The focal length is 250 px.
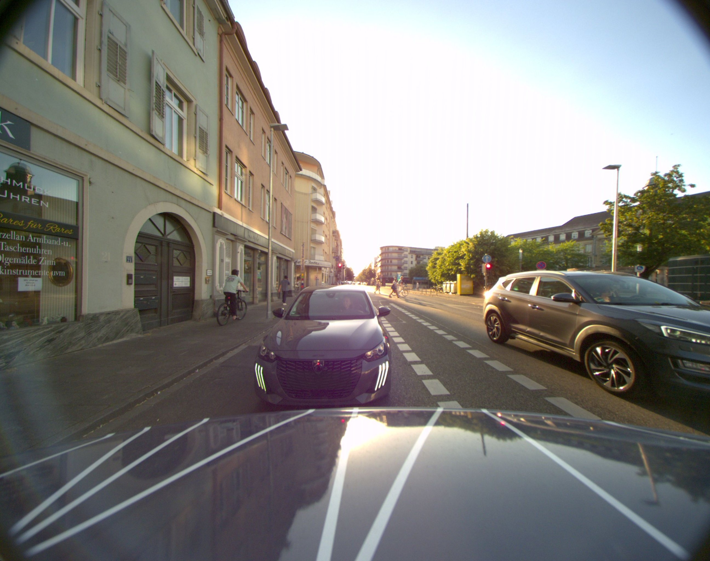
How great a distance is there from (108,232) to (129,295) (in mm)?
1455

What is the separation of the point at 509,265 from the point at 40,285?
3052 cm

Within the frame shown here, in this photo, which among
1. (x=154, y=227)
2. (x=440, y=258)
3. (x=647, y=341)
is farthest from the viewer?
(x=440, y=258)

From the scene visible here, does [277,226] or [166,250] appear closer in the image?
[166,250]

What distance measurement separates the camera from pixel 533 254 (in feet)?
214

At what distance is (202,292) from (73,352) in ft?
13.5

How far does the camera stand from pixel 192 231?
26.2 feet

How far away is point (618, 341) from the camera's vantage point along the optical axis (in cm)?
307

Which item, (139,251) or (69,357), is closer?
(69,357)

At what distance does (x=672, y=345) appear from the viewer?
2.68 metres

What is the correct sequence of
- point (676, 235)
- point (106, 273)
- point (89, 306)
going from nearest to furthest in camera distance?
1. point (89, 306)
2. point (106, 273)
3. point (676, 235)

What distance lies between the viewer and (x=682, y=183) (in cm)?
1351

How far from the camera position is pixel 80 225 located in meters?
4.68

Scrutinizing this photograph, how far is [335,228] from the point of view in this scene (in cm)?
6554

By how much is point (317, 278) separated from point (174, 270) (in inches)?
1031

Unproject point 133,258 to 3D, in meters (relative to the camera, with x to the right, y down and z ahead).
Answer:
(-5.53, -0.62, 6.18)

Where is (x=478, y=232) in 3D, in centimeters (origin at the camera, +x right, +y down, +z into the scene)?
(1408, -579, 2880)

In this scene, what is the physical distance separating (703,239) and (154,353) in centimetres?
2484

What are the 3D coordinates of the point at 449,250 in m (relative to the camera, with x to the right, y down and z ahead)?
(12.65, -4.41, 33.76)

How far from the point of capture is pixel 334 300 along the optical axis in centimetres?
427

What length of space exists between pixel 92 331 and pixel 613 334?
8585 mm

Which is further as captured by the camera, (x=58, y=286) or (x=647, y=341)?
(x=58, y=286)

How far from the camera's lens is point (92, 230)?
494 centimetres
